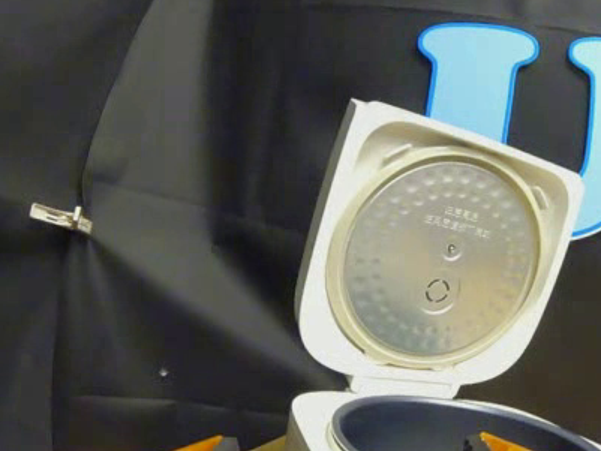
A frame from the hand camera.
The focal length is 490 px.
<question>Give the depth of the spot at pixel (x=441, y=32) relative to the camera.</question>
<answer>Roughly 24.5 in</answer>
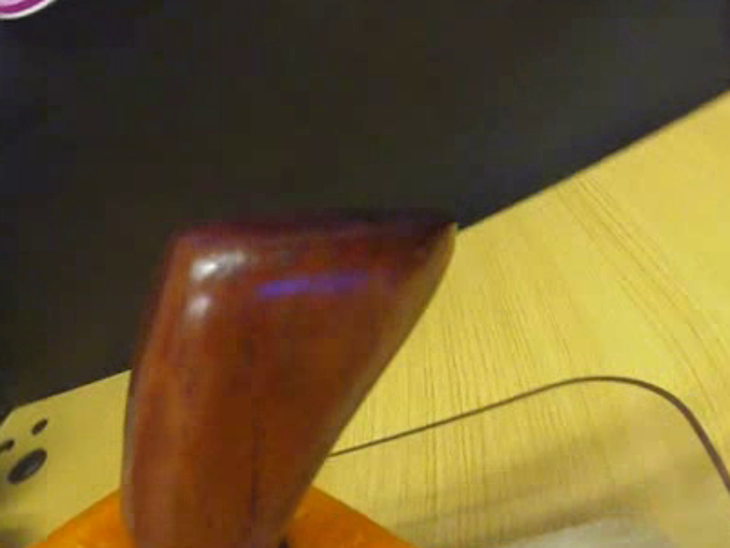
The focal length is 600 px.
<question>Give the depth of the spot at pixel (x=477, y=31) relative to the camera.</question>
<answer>Roughly 14.3 in</answer>
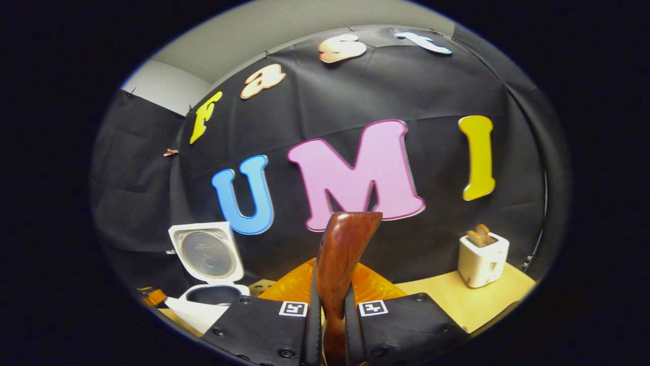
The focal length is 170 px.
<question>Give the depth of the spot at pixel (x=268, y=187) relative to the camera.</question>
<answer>Roughly 20.5 in</answer>
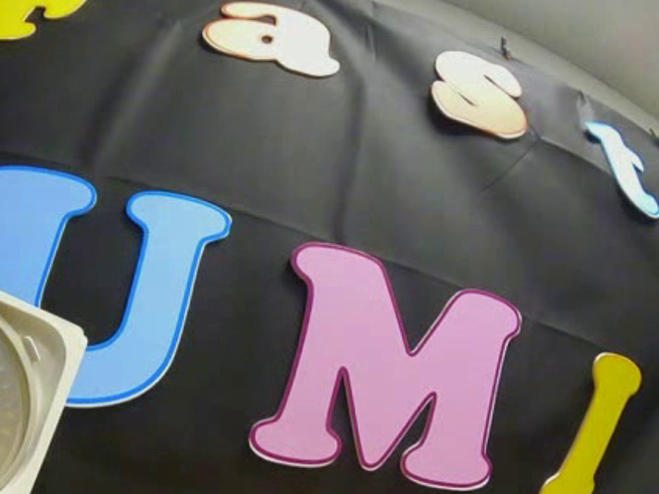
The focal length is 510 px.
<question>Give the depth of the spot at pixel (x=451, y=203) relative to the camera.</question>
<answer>Roughly 30.0 in</answer>
